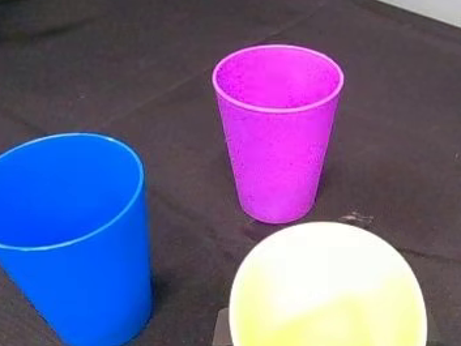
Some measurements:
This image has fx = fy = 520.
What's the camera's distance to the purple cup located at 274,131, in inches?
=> 9.2 inches
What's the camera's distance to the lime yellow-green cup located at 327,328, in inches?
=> 7.5 inches
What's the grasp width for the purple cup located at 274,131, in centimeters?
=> 5.4 centimeters
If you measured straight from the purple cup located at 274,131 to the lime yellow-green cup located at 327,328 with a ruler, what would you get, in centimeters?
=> 9.2 centimeters
